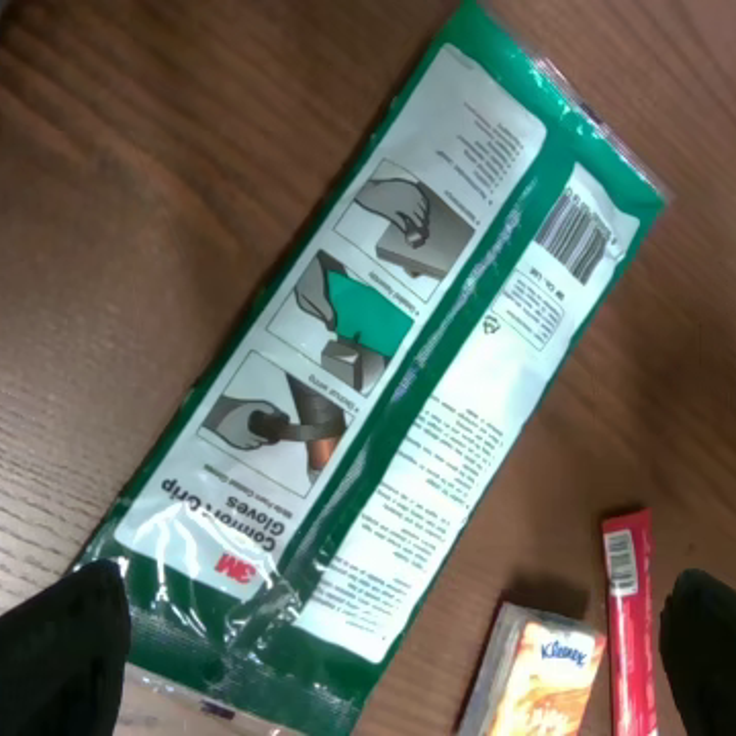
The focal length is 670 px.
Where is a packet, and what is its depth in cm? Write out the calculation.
Location: (293, 510)
Opposite edges: (185, 687), (576, 100)
Apparent size = √((576 − 185)² + (687 − 100)²) = 705 px
Real size ≈ 30.3 cm
Distance from the camera = focal length × real size ÷ apparent size = 670 × 30.3 ÷ 705 = 28.8 cm
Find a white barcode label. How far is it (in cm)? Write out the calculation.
Location: (620, 544)
Opposite edges: (618, 533), (625, 596)
Apparent size = √((625 − 618)² + (596 − 533)²) = 63 px
Real size ≈ 3.3 cm
Distance from the camera = focal length × real size ÷ apparent size = 670 × 3.3 ÷ 63 = 35.1 cm
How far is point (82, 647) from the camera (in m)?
0.082
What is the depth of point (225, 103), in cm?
25.8
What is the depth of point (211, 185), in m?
0.258
